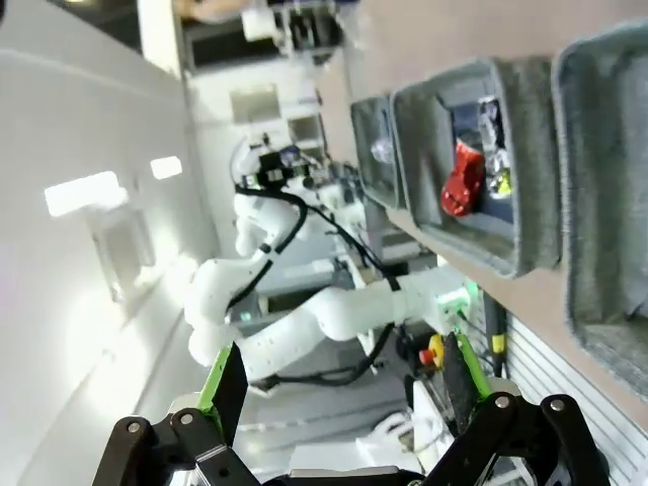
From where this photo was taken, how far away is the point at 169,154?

Depth: 415.0 cm.

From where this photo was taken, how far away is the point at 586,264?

Depth: 23.3 cm.

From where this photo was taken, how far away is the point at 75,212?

Depth: 207.4 cm.

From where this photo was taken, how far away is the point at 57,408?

Depth: 148.1 cm.

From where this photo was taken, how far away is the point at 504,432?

Depth: 8.4 cm.

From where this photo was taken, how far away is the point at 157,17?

Depth: 436.5 cm.

